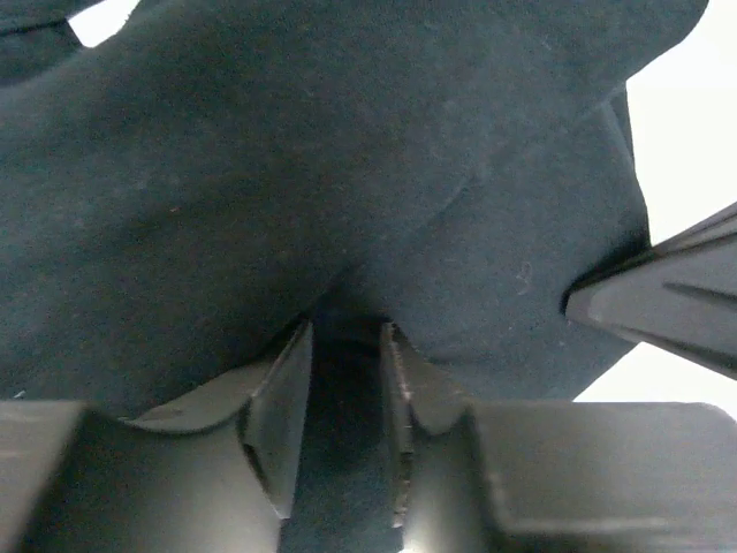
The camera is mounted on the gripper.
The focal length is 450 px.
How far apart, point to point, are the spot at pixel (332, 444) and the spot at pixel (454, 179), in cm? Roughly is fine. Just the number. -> 10
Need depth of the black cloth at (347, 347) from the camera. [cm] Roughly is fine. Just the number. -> 15
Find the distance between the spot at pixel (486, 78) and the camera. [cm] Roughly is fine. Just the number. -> 14
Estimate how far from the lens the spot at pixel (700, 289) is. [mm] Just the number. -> 146
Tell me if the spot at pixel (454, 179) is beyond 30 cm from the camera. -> no
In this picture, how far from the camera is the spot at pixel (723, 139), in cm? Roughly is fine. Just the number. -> 18
